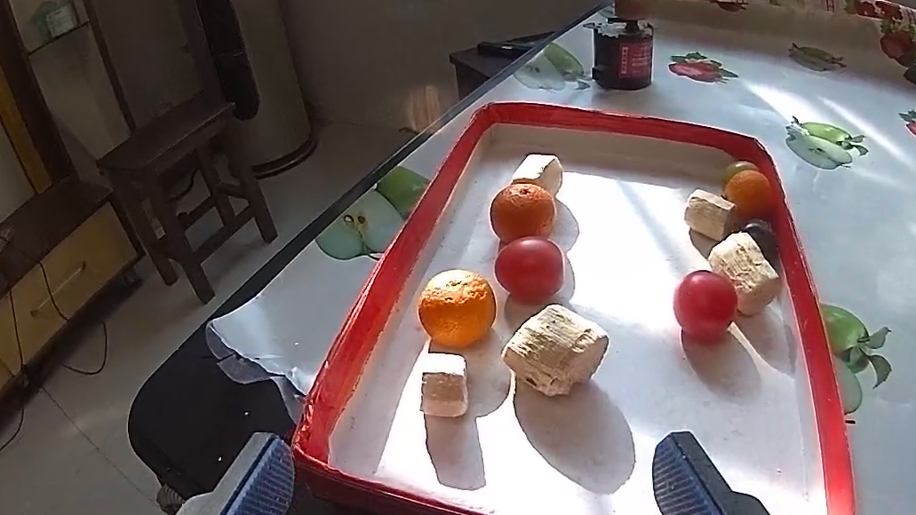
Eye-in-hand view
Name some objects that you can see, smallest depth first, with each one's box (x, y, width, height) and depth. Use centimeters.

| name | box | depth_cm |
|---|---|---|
| beige foam chunk | [502, 305, 107, 91] | 20.8 |
| beige foam chunk | [420, 352, 47, 65] | 20.9 |
| red tomato | [673, 271, 65, 72] | 23.2 |
| orange fruit | [418, 269, 79, 79] | 23.5 |
| beige foam chunk | [708, 232, 73, 84] | 25.3 |
| red tomato | [494, 236, 71, 67] | 25.6 |
| orange fruit | [490, 184, 66, 58] | 28.6 |
| beige foam chunk | [684, 190, 55, 52] | 29.0 |
| orange fruit | [723, 168, 52, 51] | 29.2 |
| beige foam chunk | [510, 154, 53, 40] | 31.3 |
| wooden stool | [99, 95, 178, 208] | 119.2 |
| wooden drawer cabinet | [42, 204, 92, 114] | 135.2 |

